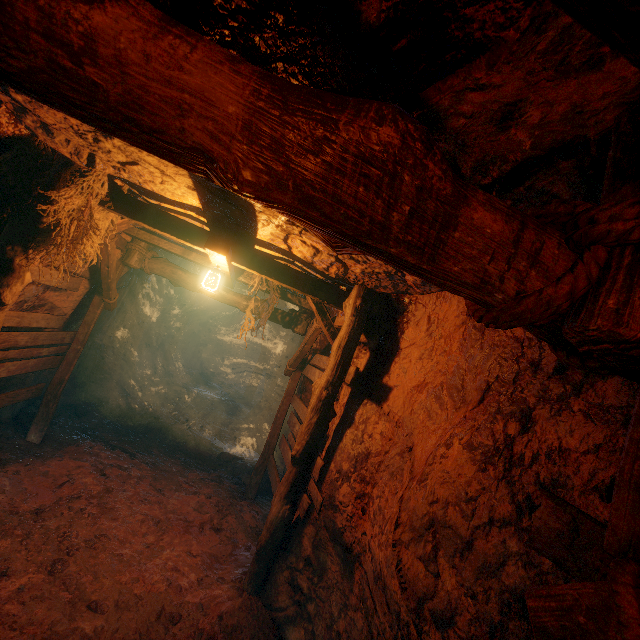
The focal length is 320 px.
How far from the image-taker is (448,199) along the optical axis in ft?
3.07

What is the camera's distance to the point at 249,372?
20703 millimetres

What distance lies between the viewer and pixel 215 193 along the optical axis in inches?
133

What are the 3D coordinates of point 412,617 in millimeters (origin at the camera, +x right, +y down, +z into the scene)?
(667, 2144, 2307)

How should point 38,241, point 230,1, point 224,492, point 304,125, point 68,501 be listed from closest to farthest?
point 304,125, point 230,1, point 38,241, point 68,501, point 224,492

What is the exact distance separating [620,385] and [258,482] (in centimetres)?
654

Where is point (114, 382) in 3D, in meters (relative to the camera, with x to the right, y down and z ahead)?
(-5.96, 1.81, 9.27)

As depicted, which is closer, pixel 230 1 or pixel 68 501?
pixel 230 1

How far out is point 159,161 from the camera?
312 centimetres

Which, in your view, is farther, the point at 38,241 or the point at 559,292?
the point at 38,241

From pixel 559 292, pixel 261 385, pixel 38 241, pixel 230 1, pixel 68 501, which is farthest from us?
pixel 261 385

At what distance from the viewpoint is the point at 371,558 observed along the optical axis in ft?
10.6

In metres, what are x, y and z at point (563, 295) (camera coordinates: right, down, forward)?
(0.77, -0.08, 1.01)

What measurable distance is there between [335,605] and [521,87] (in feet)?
15.5

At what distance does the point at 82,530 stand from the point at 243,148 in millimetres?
5582

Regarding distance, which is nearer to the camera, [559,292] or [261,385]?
[559,292]

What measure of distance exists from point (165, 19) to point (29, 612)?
490 cm

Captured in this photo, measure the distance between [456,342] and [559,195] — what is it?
1864 mm

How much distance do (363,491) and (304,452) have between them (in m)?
0.93

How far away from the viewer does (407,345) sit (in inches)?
168

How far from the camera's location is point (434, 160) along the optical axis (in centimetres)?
89

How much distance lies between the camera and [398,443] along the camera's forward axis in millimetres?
3590

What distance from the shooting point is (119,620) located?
132 inches
